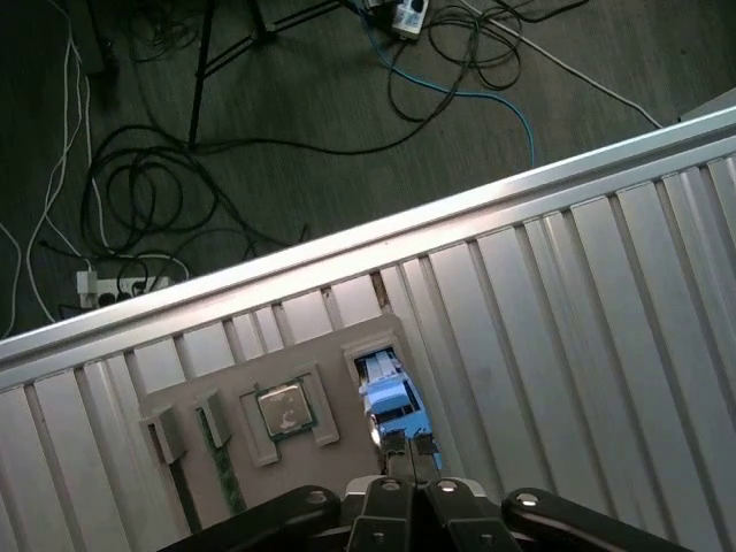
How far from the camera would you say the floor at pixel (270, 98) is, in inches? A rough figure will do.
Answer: Roughly 46 inches.
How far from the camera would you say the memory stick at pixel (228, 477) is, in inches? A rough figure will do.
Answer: Roughly 13 inches.
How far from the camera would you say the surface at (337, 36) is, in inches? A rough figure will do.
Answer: Roughly 46 inches.
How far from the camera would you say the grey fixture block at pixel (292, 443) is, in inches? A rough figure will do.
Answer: Roughly 13 inches.
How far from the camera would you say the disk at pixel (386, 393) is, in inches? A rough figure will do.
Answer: Roughly 8 inches.
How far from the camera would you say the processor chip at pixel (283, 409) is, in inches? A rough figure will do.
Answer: Roughly 13 inches.
